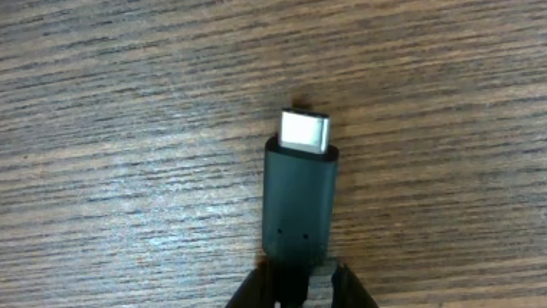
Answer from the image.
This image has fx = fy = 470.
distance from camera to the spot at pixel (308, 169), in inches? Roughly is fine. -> 3
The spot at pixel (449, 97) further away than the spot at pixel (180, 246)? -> no
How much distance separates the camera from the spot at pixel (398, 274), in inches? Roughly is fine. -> 4
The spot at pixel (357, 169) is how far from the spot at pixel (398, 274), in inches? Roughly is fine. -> 1
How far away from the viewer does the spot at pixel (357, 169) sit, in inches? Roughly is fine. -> 3
